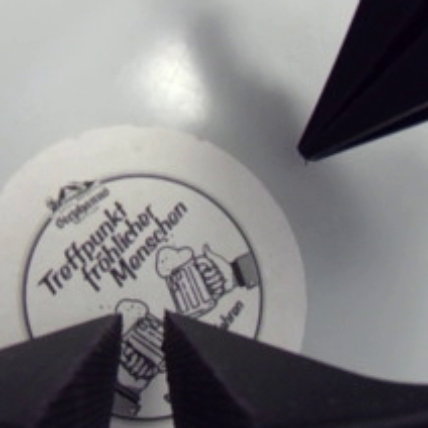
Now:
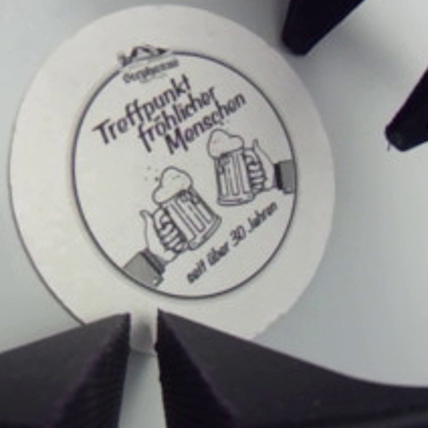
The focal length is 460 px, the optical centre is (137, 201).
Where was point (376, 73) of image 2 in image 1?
hidden
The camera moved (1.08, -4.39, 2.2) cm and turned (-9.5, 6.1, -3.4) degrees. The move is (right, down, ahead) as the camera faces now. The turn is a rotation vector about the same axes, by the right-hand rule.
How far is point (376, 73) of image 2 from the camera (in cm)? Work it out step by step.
Same point in image 1: hidden, so can't triangulate
Depth by eye ≈ 16.5 cm
